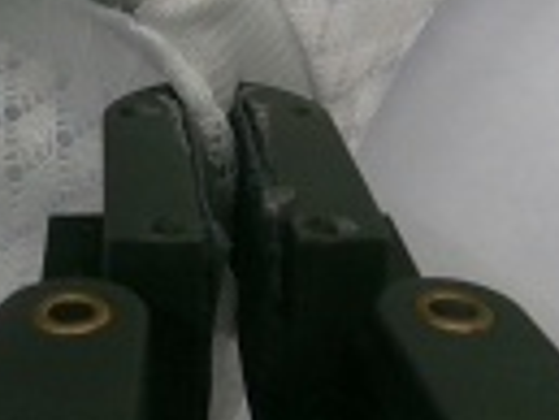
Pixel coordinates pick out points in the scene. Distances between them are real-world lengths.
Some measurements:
### need distance the spot at (158, 292) to the spot at (457, 257)
Tell me briefly.
I get 7.2 centimetres.

### How far is the spot at (426, 313) from where the picture was taken? Tell me briefly.
7.4 centimetres.

### what is distance of the spot at (509, 283) to the camera
Tell me briefly.
The depth is 13.9 centimetres.

### Guess how far the spot at (140, 240) is from the lens. Tell me briefly.
Depth: 7.6 centimetres.

### camera to the spot at (84, 378) longer than camera to the spot at (58, 101)?
No.

### Between the spot at (140, 240) and the spot at (84, 378), what's the distance? Tell me briefly.
Straight line: 1.6 centimetres.

### Report the depth value at the spot at (457, 257). Tell me briefly.
Maybe 14.0 centimetres.

### Distance from camera to the spot at (158, 292): does it exceed 20 centimetres?
No.

